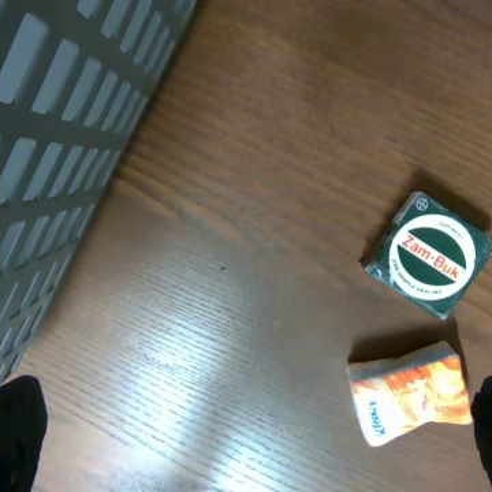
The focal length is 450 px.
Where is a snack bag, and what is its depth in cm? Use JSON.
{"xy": [407, 388], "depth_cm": 28.9}
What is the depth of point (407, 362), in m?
0.30
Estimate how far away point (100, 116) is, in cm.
22.9
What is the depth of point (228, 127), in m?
0.31
